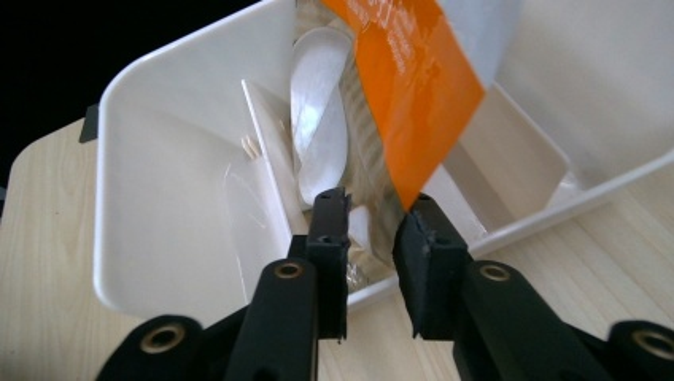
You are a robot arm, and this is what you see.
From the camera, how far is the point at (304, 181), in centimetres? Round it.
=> I'd say 17 cm.
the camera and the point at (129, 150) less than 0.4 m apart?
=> Yes
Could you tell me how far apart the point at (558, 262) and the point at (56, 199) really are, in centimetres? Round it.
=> Estimated: 36 cm.
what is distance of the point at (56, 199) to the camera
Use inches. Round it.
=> I'd say 11 in.
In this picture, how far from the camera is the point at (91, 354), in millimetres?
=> It's about 210 mm away.
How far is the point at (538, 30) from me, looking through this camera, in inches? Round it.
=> It's about 7 in away.
